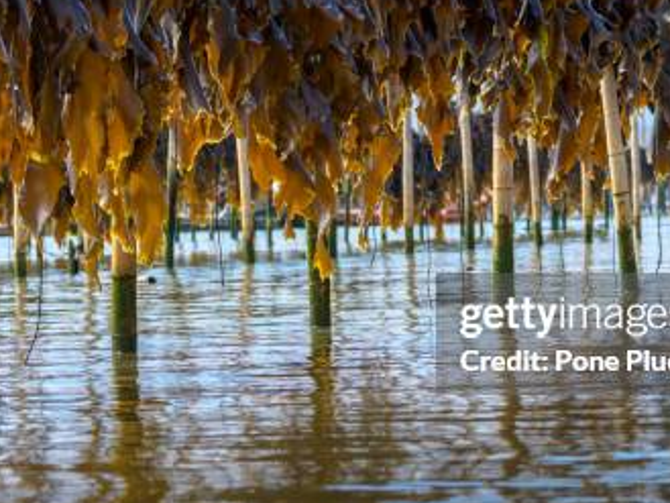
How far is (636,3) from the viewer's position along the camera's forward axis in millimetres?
11328

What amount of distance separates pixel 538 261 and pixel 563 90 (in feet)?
45.6

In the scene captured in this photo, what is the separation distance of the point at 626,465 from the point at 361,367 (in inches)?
130

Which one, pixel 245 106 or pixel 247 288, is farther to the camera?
pixel 247 288

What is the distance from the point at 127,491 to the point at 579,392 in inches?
103

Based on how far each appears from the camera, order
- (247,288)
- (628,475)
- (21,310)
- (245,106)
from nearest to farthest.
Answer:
1. (628,475)
2. (245,106)
3. (21,310)
4. (247,288)

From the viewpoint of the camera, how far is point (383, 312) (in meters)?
12.7

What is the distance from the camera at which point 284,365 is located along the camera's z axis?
8535 millimetres

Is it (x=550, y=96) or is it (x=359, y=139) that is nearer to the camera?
(x=359, y=139)

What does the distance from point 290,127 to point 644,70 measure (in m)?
5.12

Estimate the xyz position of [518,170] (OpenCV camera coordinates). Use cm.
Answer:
(483, -215, 4733)

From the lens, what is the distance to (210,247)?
35.3 metres

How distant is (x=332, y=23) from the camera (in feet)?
24.9

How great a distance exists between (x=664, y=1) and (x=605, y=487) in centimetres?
751

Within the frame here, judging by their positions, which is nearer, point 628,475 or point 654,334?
point 628,475

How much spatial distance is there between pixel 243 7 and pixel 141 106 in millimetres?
1268

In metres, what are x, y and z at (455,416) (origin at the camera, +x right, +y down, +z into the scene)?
(0.42, 0.58, 6.29)

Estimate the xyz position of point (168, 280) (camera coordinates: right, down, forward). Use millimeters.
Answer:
(-1791, 305, 19274)

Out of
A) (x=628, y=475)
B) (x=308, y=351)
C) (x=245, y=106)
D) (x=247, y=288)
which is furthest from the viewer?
(x=247, y=288)

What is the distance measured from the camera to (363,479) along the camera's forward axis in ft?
16.2

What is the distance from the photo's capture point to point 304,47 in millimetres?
7761

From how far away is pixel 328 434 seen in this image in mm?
5912

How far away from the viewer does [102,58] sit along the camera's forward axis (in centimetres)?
612
